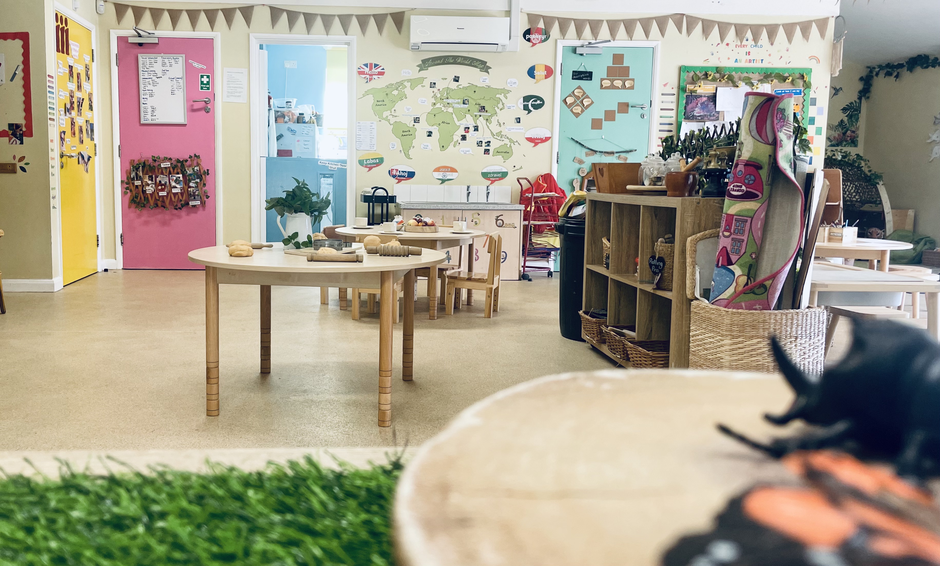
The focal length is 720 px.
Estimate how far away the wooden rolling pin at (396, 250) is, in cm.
284.0
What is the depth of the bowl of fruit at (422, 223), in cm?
469.5
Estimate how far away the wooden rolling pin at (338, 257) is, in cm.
259.6
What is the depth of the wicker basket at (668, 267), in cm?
331.6
